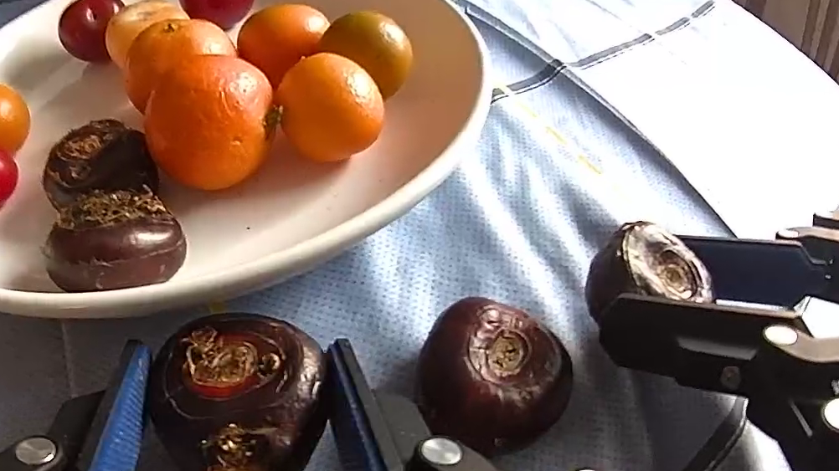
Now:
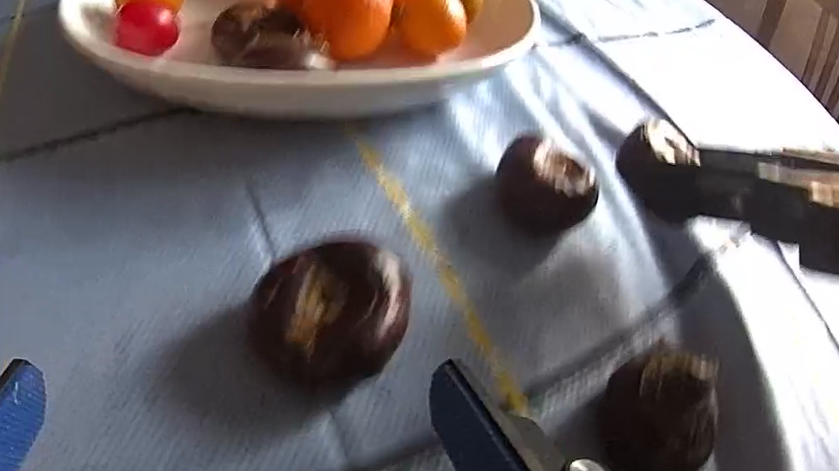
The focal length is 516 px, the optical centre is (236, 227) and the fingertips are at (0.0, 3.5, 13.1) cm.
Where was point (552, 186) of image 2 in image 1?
[497, 396]
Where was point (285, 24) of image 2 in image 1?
[123, 162]
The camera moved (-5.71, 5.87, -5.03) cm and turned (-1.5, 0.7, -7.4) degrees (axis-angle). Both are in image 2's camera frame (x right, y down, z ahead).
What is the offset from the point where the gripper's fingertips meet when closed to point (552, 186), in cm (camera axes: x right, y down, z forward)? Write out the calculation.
Same point in image 1: (497, 396)
Lens distortion: too large to triangulate
Depth by eye ≈ 15.3 cm
Right of the camera ≈ 10.9 cm
Down from the camera ≈ -1.4 cm
From the fingertips = (right, down, depth) − fingertips = (10.9, -1.4, 15.3) − (0.0, 3.5, 13.1) = (10.9, -4.9, 2.2) cm
Between the fingers? no
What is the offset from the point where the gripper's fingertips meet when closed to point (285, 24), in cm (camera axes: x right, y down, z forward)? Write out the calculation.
Same point in image 1: (123, 162)
Lens distortion: small
With the camera's turn undone = (123, 162) rotated by (1.5, -0.7, 7.4) degrees = (126, 134)
Shift in x = 126 − 285 = -159 px
Pixels from centre = 126 − 236 = -110 px
Depth = (focal length × move right − pixels from centre × move ahead) ÷ shift = (516 × (-5.71) − (-110) × (-5.03)) ÷ (-159) = (-2946.36 − 553.3) ÷ (-159) = -3499.66 ÷ (-159) = 22.0 cm
Right of the camera ≈ 2.3 cm
Down from the camera ≈ -9.2 cm
From the fingertips = (right, down, depth) − fingertips = (2.3, -9.2, 22.0) − (0.0, 3.5, 13.1) = (2.3, -12.7, 8.9) cm
Between the fingers? no
